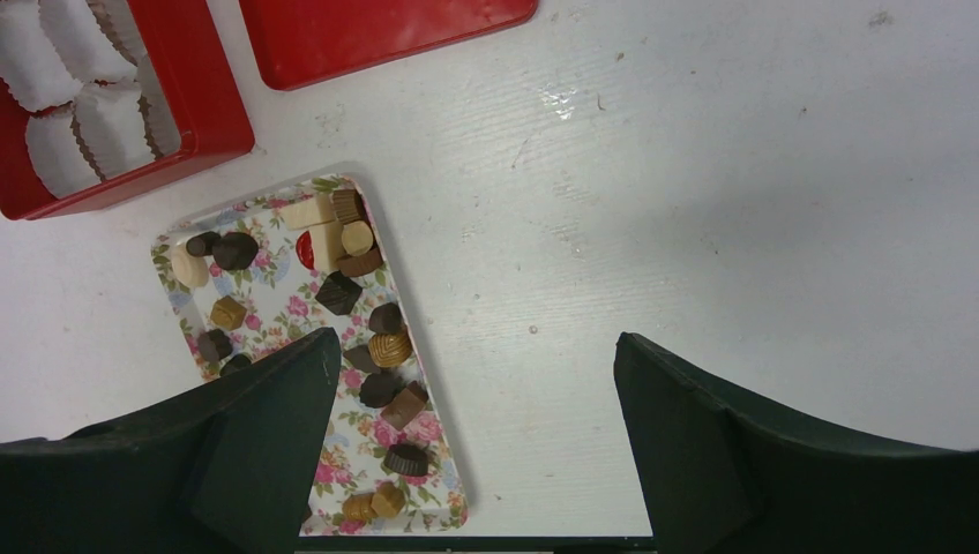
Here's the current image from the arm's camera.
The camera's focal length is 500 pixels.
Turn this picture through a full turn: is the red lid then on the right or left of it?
left
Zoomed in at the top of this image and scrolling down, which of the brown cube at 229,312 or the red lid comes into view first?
the red lid
